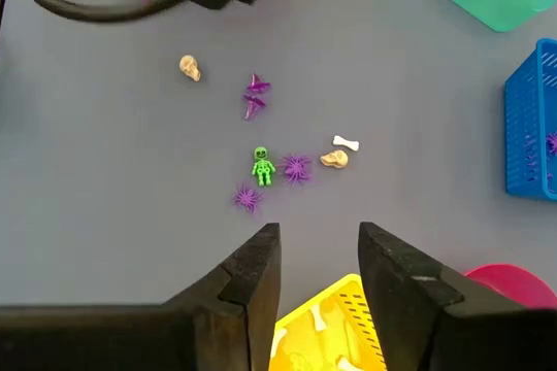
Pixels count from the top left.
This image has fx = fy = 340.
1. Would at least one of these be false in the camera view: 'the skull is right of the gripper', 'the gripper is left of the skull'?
yes
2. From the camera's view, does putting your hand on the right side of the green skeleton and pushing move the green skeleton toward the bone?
no
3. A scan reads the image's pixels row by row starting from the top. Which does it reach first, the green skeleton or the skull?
the skull
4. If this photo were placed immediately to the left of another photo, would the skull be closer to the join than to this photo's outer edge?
no
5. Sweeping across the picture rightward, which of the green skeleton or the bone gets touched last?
the bone
